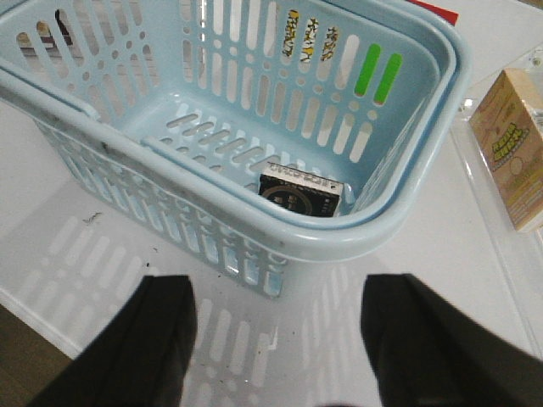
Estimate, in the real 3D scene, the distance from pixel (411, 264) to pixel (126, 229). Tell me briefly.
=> The direct distance between pixel (411, 264) and pixel (126, 229) works out to 27.6 cm.
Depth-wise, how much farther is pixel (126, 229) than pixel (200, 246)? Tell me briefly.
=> Seen from the camera, pixel (126, 229) lies further off than pixel (200, 246) by about 5.5 cm.
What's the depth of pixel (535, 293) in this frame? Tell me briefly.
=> Along the camera's viewing axis, pixel (535, 293) is 39.9 cm out.
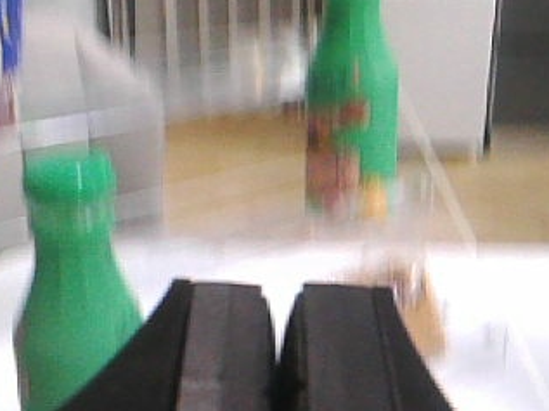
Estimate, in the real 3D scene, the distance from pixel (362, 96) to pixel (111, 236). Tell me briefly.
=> The direct distance between pixel (362, 96) and pixel (111, 236) works out to 21.3 cm.
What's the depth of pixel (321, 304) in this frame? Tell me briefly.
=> Along the camera's viewing axis, pixel (321, 304) is 10.6 cm out.
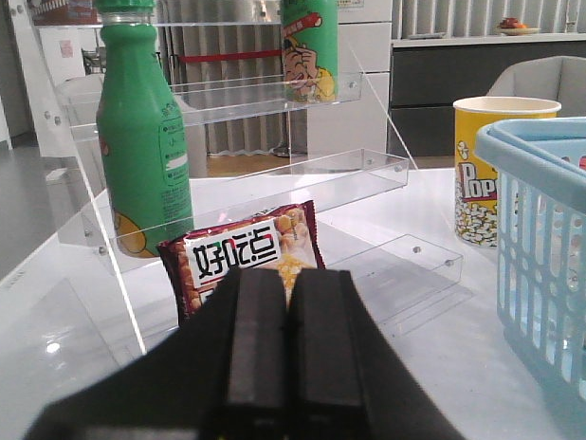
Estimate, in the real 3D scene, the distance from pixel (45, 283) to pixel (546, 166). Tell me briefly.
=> The direct distance between pixel (45, 283) and pixel (546, 166) works out to 53.7 cm.
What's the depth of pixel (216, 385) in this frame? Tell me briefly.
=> Along the camera's viewing axis, pixel (216, 385) is 7.2 cm out.
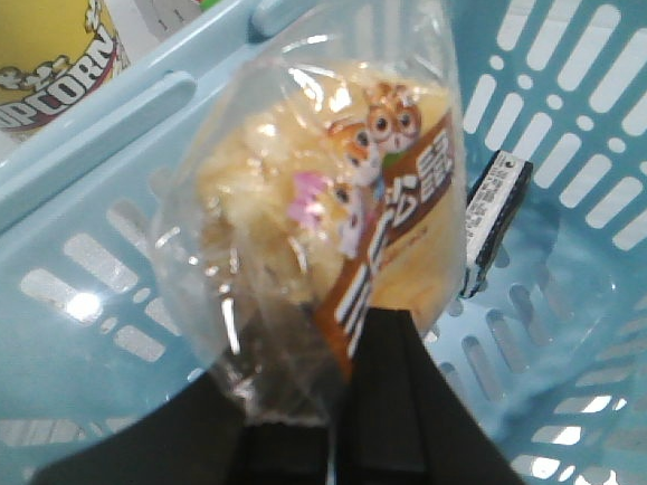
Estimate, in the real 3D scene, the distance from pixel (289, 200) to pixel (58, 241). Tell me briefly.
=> The direct distance between pixel (289, 200) and pixel (58, 241) works out to 13.8 cm.
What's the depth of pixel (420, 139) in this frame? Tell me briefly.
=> Along the camera's viewing axis, pixel (420, 139) is 12.7 cm out.
